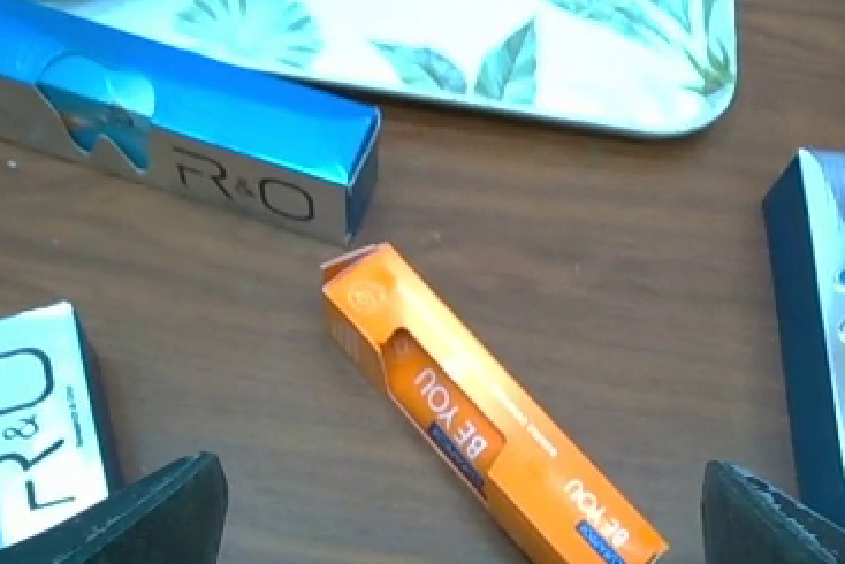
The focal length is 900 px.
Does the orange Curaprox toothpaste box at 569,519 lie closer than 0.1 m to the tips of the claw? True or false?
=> False.
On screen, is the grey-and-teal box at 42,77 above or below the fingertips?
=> In the image, the grey-and-teal box at 42,77 is above the fingertips.
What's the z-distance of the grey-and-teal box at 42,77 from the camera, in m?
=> It's about 0.353 m away.
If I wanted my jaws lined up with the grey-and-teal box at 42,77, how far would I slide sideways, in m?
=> 0.175 m left.
